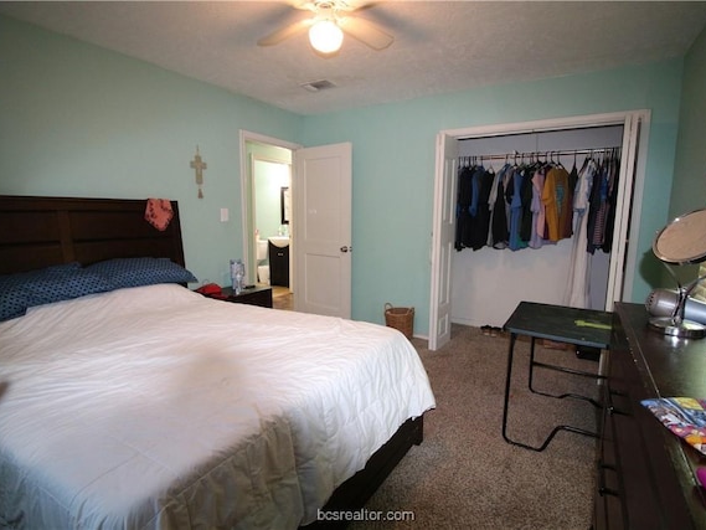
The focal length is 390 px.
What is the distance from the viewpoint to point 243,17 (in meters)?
2.20

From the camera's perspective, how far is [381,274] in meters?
4.02

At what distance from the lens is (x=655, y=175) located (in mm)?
2697

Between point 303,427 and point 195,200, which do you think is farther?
point 195,200

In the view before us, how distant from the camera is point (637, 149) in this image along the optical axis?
8.78 ft

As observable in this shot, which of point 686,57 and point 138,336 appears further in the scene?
point 686,57

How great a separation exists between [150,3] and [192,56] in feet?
2.15

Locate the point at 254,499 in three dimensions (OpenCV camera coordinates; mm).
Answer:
(-275, 660, 1117)

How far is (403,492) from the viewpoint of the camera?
1.78 m

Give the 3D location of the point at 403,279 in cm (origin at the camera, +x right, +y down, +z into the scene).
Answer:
(51, 15, 389)

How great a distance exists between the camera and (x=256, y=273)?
5.49 meters

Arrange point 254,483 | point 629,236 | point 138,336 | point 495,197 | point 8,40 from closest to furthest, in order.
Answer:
point 254,483, point 138,336, point 8,40, point 629,236, point 495,197

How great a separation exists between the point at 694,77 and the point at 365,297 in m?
3.05

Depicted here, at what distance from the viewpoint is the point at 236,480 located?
1.07m

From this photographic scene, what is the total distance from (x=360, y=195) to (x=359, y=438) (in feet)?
9.43

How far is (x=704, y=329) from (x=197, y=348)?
6.13 feet

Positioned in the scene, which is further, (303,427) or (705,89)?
(705,89)

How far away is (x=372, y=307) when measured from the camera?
413 cm

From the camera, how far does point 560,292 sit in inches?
149

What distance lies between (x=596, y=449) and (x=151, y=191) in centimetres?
327

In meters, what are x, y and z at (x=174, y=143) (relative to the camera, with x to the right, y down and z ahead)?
(-1.36, -0.93, 3.06)

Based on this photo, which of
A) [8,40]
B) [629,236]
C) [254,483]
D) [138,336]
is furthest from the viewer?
[629,236]

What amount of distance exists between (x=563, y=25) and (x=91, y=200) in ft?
9.94
